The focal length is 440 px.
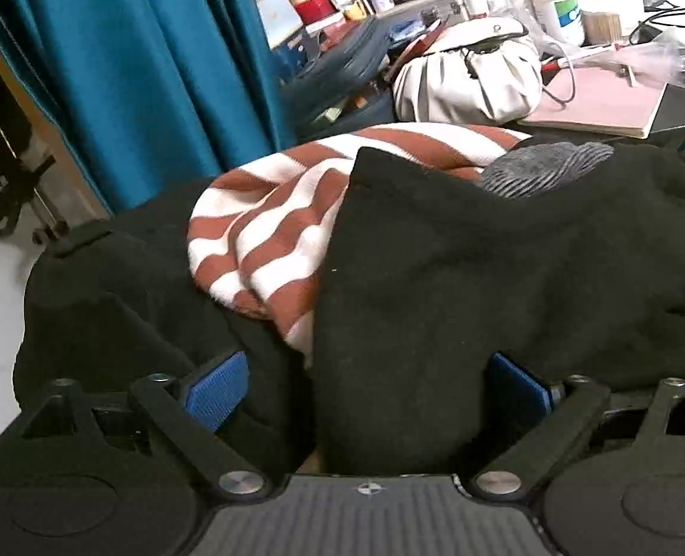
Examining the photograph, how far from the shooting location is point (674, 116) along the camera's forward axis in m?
0.400

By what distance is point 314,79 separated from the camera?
57.5 centimetres

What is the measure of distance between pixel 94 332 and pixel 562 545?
0.828ft

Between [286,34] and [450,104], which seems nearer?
[450,104]

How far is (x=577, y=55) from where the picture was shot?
560 mm

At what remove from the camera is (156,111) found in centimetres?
42.7

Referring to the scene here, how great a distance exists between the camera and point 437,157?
0.685ft

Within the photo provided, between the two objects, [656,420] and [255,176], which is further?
[255,176]

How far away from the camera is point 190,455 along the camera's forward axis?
0.224 ft

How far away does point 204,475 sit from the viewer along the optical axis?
6.4 centimetres

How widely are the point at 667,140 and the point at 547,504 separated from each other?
527 millimetres

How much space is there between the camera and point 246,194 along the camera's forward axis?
0.780 ft

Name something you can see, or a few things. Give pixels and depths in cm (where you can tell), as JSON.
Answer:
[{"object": "black garment", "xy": [484, 285]}, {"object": "teal curtain", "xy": [129, 7], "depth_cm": 34.7}, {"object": "white bag", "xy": [466, 78], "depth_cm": 49.8}]

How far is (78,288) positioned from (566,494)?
27.2 centimetres

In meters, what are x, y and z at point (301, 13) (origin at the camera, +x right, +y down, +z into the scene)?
(-0.080, -0.470, 0.691)

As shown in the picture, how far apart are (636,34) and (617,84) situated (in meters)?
0.166

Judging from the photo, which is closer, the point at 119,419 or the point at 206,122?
the point at 119,419

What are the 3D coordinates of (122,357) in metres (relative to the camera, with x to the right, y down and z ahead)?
(-0.117, 0.043, 0.212)
